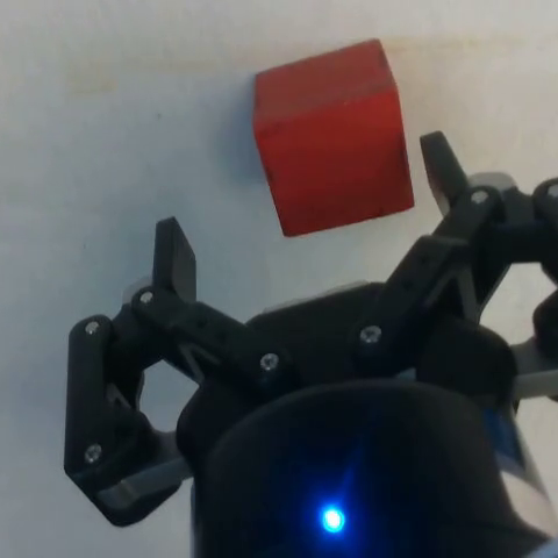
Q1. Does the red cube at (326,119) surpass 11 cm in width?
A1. No.

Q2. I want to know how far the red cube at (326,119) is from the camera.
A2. 0.235 m.

